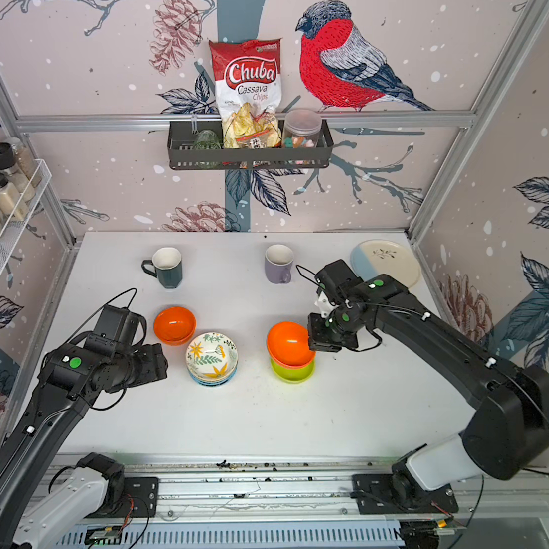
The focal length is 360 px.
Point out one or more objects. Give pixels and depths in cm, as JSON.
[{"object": "blue yellow patterned bowl", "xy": [223, 381], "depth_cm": 84.1}, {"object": "yellow flower ceramic bowl", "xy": [208, 355], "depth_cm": 89.8}, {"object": "red Chuba chips bag", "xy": [247, 72], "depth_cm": 80.4}, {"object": "green glass jar", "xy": [205, 140], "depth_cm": 94.6}, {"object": "dark green mug", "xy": [166, 263], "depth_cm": 106.9}, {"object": "purple mug", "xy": [278, 258], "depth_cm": 108.0}]
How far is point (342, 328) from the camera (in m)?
0.683
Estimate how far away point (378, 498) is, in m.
0.737
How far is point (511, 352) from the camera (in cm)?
86.5
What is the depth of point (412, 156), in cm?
108.0
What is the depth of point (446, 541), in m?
0.699
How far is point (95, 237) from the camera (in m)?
1.251
